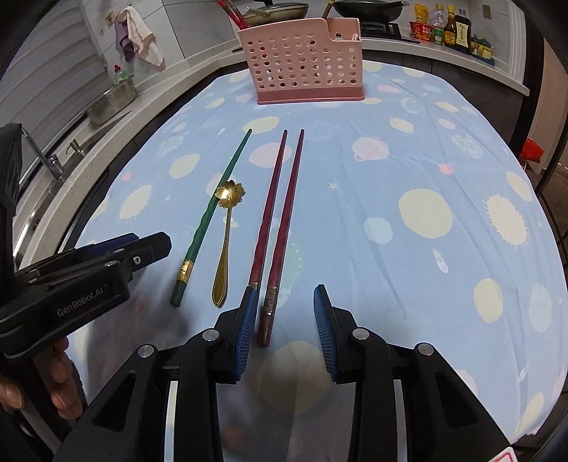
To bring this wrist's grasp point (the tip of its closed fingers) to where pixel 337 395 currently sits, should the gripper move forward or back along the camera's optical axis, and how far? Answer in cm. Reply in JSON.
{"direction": "back", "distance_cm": 2.6}

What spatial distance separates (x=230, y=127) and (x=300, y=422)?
1.166 ft

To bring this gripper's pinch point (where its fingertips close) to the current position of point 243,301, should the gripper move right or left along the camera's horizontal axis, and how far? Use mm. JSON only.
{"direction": "left", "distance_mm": 22}

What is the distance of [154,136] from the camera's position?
370mm

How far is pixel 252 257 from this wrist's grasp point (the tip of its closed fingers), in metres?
0.051

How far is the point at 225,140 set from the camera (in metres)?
0.276

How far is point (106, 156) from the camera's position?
0.316 metres

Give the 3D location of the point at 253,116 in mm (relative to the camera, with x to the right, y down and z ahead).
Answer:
(-50, -193, 306)

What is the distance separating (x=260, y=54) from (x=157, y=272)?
33.5 cm

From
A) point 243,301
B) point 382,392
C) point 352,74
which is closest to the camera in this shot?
point 382,392

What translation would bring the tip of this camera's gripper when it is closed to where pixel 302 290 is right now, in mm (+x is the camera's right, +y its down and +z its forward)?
(10, -2, 16)

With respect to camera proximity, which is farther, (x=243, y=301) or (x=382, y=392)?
(x=243, y=301)

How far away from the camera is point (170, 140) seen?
32.2cm

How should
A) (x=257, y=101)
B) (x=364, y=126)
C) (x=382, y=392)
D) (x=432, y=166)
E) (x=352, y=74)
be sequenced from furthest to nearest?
(x=257, y=101) > (x=352, y=74) > (x=364, y=126) > (x=432, y=166) > (x=382, y=392)

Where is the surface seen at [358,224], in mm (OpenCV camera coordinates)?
(57, -11, 165)

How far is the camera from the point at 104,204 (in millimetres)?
270

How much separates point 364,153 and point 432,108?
8.28 inches

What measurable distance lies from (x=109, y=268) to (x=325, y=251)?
13.6 cm

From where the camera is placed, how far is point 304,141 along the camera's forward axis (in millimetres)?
238

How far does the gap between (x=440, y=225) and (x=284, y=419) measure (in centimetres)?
18.3

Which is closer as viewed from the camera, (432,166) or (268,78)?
(432,166)

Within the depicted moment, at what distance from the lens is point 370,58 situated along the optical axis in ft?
1.731

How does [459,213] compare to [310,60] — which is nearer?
[459,213]

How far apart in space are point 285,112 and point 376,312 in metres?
0.294

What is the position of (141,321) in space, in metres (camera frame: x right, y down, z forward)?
(-0.125, 0.072, 0.151)

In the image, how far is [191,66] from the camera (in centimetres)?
63.1

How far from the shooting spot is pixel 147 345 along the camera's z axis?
0.066 meters
